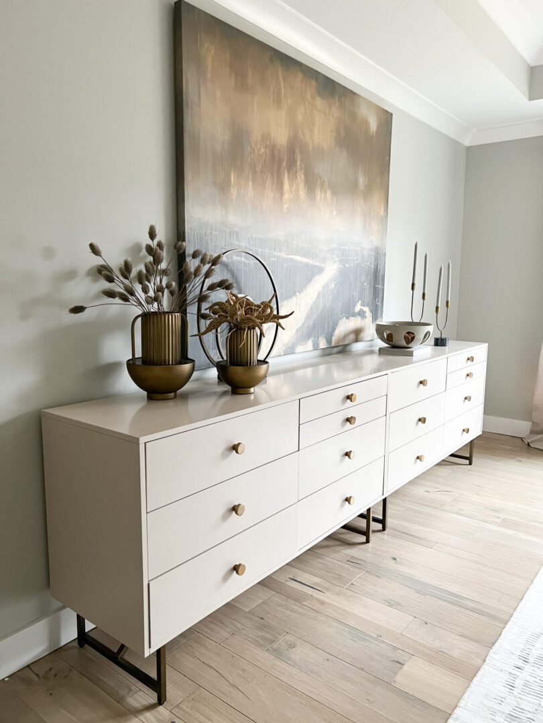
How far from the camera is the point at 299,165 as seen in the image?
2.54 meters

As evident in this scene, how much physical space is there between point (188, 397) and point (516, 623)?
1.37m

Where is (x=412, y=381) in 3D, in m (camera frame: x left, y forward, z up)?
(-0.67, 2.67, -0.10)

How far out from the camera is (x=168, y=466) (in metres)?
1.46

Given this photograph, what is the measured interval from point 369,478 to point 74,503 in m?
1.25

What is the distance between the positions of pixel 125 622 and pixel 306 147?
205 cm

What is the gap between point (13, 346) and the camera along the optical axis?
1.60 metres

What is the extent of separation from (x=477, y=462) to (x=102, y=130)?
3.01 m

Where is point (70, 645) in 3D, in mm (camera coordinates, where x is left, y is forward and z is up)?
(641, 1802, -909)

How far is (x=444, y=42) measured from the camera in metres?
2.68

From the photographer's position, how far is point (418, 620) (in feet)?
6.43

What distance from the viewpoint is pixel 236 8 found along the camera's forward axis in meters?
2.12

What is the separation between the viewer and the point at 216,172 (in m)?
2.11

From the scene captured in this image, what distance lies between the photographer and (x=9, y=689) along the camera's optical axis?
5.24 feet

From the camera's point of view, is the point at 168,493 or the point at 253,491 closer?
the point at 168,493

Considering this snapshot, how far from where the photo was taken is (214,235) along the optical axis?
2137 millimetres

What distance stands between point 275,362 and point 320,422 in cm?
57

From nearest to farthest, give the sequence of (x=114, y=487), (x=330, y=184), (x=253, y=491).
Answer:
(x=114, y=487) → (x=253, y=491) → (x=330, y=184)

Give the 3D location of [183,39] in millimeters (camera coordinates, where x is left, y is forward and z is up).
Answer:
(300, 1922, 1099)

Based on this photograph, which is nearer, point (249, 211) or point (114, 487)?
point (114, 487)

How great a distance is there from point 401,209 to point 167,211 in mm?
1936

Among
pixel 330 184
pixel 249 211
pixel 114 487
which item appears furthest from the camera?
pixel 330 184

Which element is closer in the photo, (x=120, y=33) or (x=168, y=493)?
(x=168, y=493)
